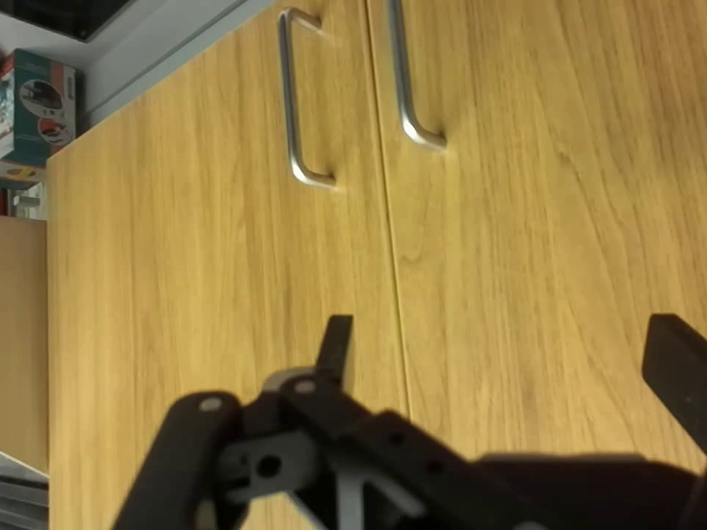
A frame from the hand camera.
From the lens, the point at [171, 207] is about 43.8cm away.
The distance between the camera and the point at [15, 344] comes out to 56.9cm.
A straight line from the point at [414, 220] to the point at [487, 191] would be 4.3cm long.
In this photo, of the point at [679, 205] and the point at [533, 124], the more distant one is the point at [533, 124].
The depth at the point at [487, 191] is 24.8cm.
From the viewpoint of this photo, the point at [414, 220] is 27.4cm away.
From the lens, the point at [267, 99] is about 36.2cm away.
